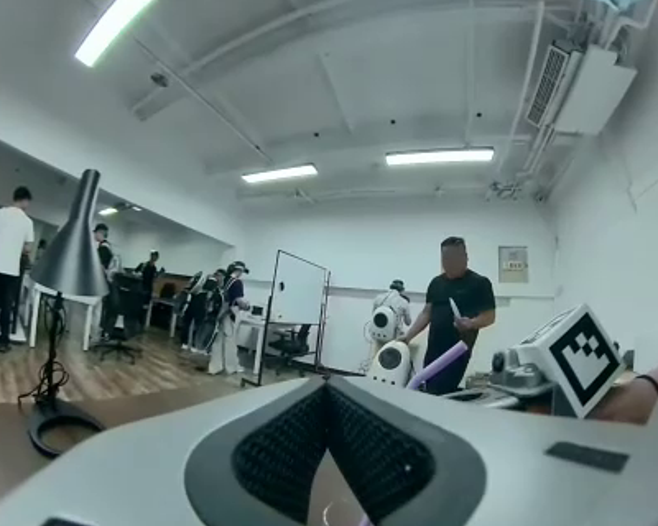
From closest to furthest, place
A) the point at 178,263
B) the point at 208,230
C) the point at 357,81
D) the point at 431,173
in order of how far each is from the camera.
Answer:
the point at 357,81 < the point at 431,173 < the point at 208,230 < the point at 178,263

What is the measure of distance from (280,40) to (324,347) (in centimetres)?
429.1

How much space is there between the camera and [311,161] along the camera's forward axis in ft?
12.11

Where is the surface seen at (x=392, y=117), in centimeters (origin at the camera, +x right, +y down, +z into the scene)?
(82.0, -185.5, 284.7)

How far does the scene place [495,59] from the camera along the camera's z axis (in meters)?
1.78

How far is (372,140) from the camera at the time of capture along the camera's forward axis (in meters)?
3.13

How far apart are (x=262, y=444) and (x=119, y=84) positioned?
4.47 m

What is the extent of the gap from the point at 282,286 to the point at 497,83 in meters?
3.43

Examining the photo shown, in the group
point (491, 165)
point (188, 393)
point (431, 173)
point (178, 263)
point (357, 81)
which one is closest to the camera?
point (188, 393)

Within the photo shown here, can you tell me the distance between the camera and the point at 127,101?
265.7cm

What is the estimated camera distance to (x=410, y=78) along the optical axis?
2.25 metres

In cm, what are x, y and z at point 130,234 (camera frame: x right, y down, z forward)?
(-566.2, -80.5, 590.7)

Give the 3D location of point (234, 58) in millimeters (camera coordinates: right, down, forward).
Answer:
(-1046, -2306, 2189)

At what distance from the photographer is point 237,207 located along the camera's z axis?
5203 mm

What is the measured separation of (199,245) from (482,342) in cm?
608.1

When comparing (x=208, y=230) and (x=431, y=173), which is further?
(x=208, y=230)

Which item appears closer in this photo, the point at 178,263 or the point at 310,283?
the point at 310,283

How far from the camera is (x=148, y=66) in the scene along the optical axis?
7.094ft

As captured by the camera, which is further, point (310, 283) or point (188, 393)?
point (310, 283)

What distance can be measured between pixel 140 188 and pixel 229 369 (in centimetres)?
308.3

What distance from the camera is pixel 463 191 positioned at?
375.5 centimetres

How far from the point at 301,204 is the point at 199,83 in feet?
9.14

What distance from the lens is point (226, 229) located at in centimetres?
495.8
